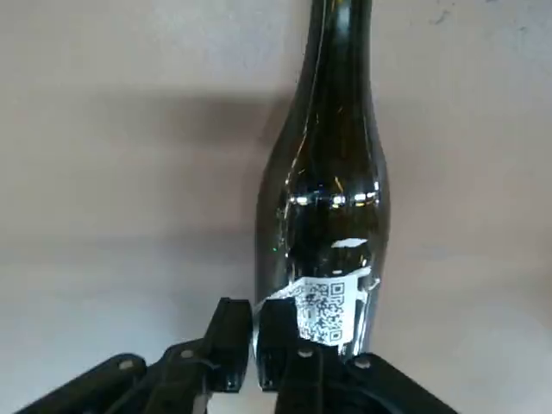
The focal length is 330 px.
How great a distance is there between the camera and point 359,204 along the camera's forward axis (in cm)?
18.6

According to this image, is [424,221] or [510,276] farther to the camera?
[510,276]

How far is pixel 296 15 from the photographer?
20.2 cm

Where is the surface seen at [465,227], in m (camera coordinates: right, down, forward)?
(0.158, 0.014, 0.280)

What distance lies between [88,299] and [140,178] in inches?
4.62

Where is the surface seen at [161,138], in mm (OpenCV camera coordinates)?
(-79, -49, 224)

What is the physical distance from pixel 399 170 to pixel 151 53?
18.8 cm

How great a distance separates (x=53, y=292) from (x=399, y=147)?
29.1 cm

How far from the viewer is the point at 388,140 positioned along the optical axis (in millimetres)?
241

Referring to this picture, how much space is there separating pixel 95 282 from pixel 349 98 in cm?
23.4

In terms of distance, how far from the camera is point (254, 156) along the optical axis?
236 mm

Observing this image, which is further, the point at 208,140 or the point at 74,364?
the point at 74,364

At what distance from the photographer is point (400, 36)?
0.700ft

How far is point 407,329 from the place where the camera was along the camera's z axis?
32.2 cm

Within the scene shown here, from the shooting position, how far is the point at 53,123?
21.2 cm

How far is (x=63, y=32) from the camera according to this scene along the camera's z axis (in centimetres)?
19.3

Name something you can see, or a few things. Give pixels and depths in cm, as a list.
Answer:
- label [325,310]: 19.2 cm
- bottle [325,172]: 18.6 cm

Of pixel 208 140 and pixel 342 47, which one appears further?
pixel 208 140
